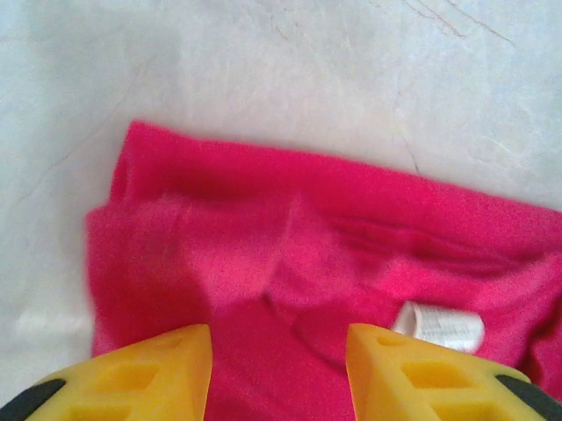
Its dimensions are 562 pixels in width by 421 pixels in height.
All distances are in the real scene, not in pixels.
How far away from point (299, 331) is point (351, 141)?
2.80 inches

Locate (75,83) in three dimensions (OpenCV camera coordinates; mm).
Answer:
(-50, -32, 85)

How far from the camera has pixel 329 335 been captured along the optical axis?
5.03 inches

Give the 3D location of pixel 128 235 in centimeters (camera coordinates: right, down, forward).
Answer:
(-4.0, 0.6, 9.3)

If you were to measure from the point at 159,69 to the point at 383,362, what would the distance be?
8.8cm

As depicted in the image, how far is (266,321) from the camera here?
12.1 cm

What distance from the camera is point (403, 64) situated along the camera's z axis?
11.8 cm

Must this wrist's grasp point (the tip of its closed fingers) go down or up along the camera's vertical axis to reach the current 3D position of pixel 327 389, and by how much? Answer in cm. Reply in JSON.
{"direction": "down", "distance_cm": 3.5}

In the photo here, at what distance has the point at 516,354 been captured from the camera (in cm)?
17.5

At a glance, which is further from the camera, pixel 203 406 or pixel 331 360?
pixel 331 360

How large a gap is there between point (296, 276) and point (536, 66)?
134 mm

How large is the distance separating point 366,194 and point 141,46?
0.085 metres

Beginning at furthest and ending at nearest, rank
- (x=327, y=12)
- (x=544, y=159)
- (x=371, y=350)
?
(x=544, y=159)
(x=327, y=12)
(x=371, y=350)

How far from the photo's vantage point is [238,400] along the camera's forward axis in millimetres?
123

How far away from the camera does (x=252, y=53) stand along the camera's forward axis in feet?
0.321

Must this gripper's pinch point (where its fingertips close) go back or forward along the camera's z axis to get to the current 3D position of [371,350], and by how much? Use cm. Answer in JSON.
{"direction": "back", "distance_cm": 2.0}

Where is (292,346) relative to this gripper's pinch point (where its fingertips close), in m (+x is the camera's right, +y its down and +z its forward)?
(0.005, 0.014, 0.033)

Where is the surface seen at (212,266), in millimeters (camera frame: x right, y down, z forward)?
(-17, 15, 95)

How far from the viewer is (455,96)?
132 millimetres

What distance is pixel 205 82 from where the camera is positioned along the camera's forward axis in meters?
0.096

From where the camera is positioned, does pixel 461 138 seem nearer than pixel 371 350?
No

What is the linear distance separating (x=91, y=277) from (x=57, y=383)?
0.038 meters

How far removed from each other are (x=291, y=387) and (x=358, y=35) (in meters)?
0.125

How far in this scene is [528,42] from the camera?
0.136 metres

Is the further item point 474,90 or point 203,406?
point 474,90

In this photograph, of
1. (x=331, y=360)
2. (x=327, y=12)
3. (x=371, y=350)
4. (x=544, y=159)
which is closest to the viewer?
(x=371, y=350)

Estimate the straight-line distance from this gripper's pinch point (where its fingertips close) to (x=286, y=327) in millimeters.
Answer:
32
